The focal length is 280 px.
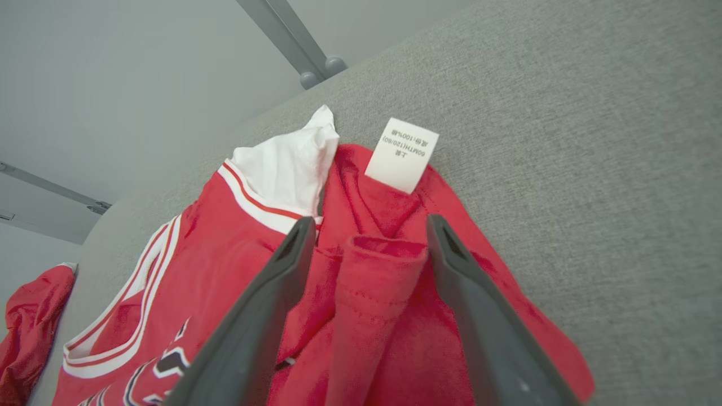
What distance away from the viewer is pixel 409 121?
0.190 meters

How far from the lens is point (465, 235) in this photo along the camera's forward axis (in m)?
0.129

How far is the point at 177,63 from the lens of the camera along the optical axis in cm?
55.7

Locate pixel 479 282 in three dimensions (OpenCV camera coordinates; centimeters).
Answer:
(3.2, 2.2, 7.6)

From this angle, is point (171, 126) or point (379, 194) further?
point (171, 126)

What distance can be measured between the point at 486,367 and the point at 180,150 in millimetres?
919

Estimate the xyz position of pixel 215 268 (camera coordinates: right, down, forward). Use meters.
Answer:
(-0.090, 0.041, 0.169)

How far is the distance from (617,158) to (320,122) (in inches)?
7.58

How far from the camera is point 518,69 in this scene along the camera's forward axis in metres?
0.167

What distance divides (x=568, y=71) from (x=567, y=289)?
12.0cm

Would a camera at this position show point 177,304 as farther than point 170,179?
No

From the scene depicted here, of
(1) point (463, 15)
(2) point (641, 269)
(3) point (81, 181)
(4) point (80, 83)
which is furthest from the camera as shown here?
(3) point (81, 181)

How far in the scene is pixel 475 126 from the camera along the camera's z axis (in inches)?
6.36

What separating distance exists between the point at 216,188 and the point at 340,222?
17.7 centimetres

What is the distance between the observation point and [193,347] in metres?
0.128

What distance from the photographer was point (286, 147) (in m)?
0.180

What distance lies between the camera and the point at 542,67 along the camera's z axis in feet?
0.522

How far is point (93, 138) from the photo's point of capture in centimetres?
72.9

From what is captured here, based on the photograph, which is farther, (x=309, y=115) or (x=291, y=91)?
(x=291, y=91)

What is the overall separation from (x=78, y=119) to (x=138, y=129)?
0.472ft

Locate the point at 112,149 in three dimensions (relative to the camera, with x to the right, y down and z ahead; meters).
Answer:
(-0.713, -0.153, 0.768)

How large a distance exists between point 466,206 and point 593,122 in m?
0.071

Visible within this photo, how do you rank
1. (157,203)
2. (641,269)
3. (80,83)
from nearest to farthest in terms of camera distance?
(641,269) < (157,203) < (80,83)
